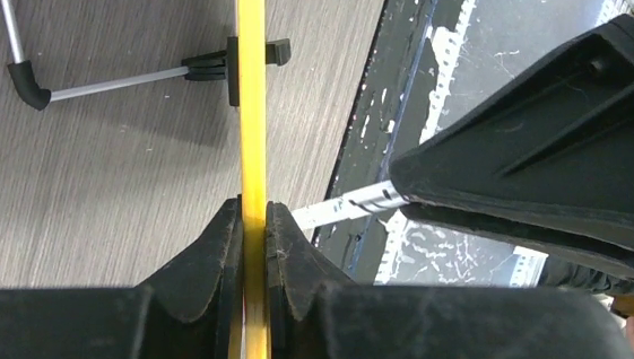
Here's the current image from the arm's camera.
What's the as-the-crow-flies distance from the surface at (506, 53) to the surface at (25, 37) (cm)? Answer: Estimated: 51.3 cm.
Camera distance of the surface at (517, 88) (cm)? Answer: Looks like 16.6 cm.
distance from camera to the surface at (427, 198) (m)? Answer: 0.173 m, roughly.
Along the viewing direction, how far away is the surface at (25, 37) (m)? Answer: Estimated at 0.225 m.
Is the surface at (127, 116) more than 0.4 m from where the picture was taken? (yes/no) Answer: No
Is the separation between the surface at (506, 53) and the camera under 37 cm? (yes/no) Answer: No
